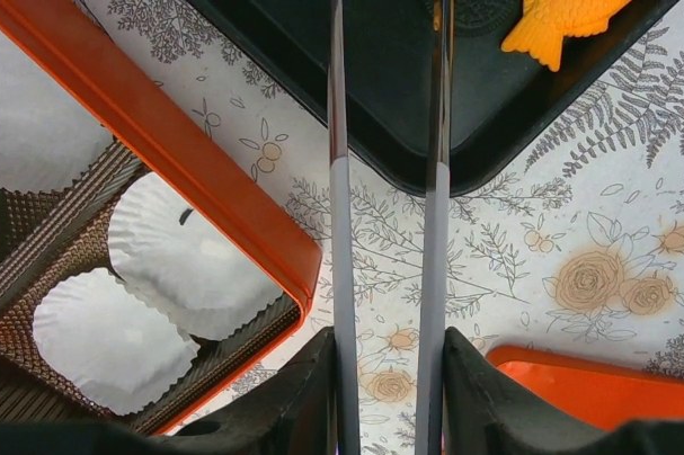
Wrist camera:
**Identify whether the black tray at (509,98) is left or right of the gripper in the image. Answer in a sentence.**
The side of the gripper that the black tray at (509,98) is on is the right.

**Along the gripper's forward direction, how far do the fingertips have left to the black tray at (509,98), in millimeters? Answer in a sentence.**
The fingertips would draw even with the black tray at (509,98) after a forward move of 140 mm.

